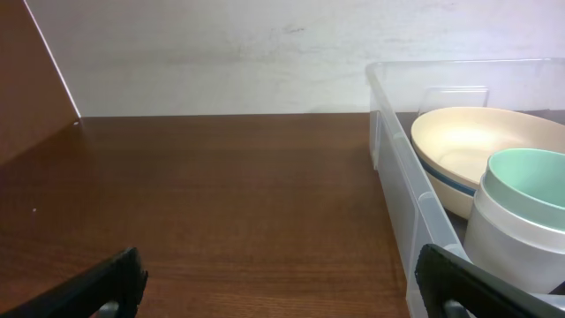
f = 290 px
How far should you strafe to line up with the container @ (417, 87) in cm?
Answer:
20.6cm to the right
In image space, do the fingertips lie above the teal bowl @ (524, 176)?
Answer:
no
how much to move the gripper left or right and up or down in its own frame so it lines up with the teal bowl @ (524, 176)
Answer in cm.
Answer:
19.7cm to the right and 4.1cm down
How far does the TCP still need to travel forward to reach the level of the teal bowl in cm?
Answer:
13.1cm
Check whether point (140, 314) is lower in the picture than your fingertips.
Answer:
yes
